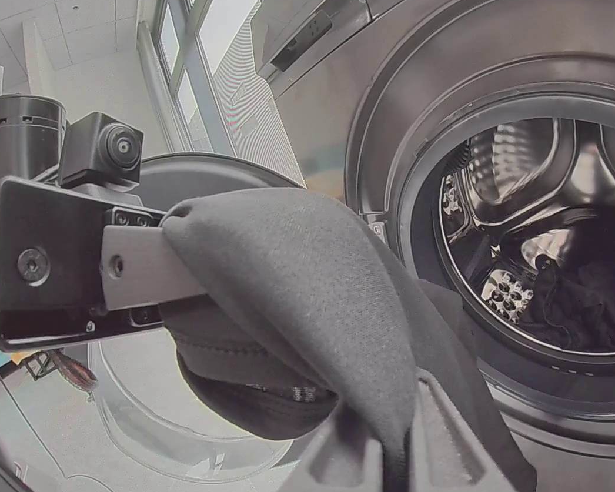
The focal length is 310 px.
* **point (356, 37) camera distance (cm):** 23
* **camera range to point (185, 46) (cm):** 233
* **straight-line distance point (193, 7) to point (185, 46) (cm):** 37
